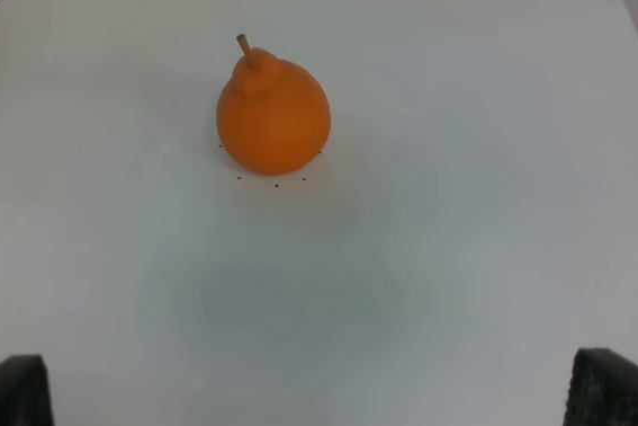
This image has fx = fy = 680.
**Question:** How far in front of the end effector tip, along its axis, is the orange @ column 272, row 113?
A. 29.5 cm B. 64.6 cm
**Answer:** A

